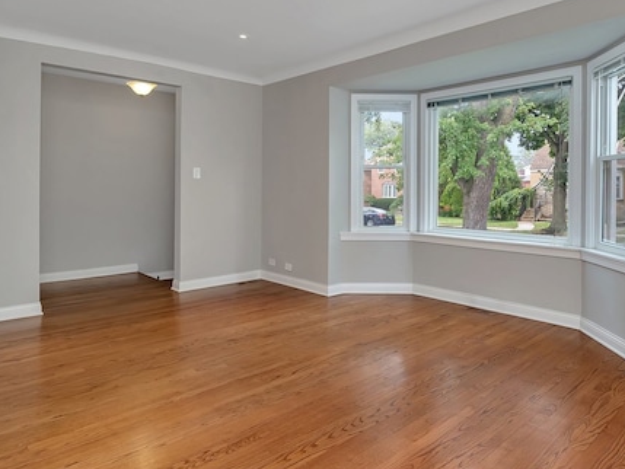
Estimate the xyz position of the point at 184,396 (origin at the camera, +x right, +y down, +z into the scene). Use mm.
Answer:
(-730, 939, 2871)

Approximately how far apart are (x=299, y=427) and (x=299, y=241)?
10.9 feet

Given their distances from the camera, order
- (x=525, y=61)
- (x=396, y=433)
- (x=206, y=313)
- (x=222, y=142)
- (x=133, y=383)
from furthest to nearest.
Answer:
(x=222, y=142) > (x=206, y=313) > (x=525, y=61) > (x=133, y=383) > (x=396, y=433)

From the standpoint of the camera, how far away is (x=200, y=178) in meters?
5.69

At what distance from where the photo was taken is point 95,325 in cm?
444

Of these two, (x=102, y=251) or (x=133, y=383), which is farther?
(x=102, y=251)

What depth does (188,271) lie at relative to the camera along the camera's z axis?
5.70m

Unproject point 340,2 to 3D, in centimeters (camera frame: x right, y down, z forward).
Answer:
(21, -175, 344)

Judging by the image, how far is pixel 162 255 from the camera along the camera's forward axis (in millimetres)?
7248

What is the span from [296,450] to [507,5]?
3274mm

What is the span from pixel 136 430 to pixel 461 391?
69.7 inches

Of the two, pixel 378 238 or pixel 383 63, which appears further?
pixel 378 238

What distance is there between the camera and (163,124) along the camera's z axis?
7.06m

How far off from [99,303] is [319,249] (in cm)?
237

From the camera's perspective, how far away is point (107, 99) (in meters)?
6.62

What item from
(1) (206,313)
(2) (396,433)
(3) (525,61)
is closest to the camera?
(2) (396,433)

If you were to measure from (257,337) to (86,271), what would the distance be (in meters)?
3.77

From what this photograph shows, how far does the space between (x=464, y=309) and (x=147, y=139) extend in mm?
5020

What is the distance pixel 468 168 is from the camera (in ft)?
15.6

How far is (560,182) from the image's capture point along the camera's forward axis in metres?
4.04

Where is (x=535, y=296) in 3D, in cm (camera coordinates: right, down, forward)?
(204, 57, 409)

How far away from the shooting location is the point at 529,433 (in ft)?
7.34

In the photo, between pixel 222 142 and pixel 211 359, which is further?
pixel 222 142
